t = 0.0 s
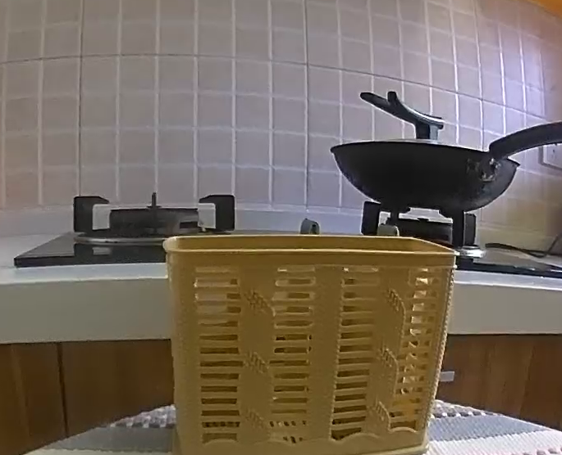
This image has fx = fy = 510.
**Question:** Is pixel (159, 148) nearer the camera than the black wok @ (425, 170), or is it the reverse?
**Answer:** The black wok @ (425, 170)

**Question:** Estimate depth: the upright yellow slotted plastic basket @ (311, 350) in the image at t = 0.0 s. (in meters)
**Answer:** About 0.299 metres

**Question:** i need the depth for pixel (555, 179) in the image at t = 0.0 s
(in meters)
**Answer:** About 1.236 metres

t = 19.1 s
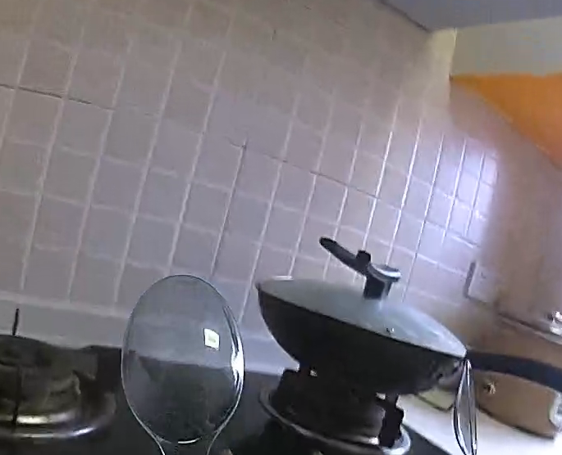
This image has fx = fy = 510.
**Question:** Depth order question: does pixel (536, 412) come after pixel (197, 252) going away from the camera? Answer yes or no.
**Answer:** Yes

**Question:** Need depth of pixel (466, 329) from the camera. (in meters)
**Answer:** About 1.204 metres

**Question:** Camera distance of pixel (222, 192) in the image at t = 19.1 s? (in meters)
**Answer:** About 0.833 metres

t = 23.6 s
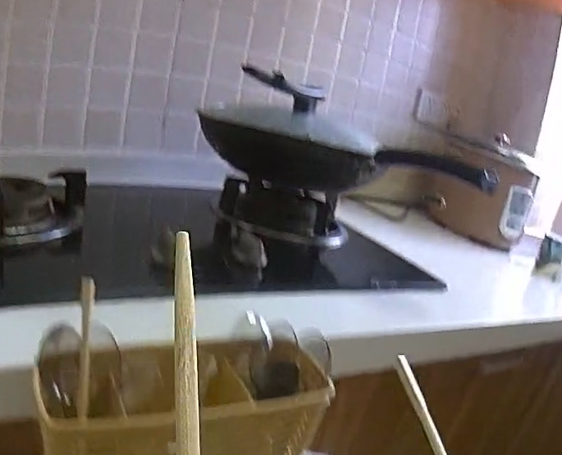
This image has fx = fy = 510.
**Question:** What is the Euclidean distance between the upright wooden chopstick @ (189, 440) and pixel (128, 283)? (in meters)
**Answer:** About 0.370 metres

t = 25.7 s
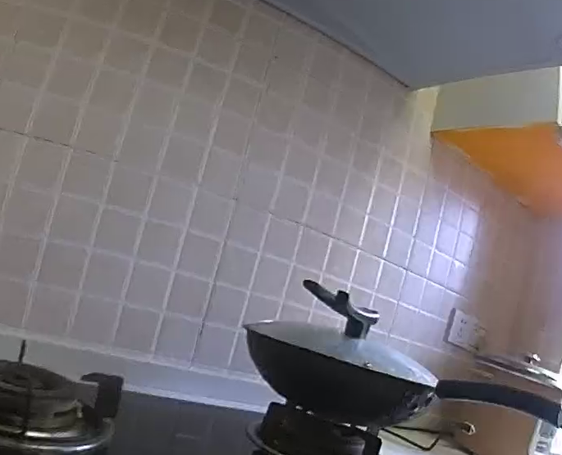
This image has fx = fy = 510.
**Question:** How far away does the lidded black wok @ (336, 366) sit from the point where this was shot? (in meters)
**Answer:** About 0.576 metres

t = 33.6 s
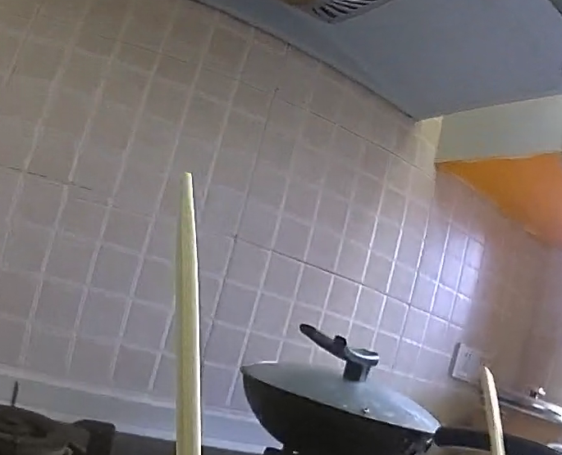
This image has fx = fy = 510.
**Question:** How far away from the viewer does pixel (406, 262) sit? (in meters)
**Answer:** About 1.101 metres

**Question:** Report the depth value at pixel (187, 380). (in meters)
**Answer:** About 0.129 metres

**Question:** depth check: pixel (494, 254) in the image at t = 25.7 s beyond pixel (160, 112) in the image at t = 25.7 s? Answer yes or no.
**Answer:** Yes

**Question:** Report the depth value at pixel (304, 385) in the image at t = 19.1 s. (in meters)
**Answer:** About 0.626 metres

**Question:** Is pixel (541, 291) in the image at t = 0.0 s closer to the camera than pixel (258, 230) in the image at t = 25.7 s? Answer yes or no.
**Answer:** Yes

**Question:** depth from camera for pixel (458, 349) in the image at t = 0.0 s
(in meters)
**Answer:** About 0.479 metres

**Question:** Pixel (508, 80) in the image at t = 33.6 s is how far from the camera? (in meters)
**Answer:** About 0.844 metres

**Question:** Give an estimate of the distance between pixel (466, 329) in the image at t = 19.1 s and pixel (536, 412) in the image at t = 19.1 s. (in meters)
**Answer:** About 0.297 metres

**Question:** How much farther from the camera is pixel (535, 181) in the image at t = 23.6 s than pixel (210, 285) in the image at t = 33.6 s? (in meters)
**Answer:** 0.249 metres

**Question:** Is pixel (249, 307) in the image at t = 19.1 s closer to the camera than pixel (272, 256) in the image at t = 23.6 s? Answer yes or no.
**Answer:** No

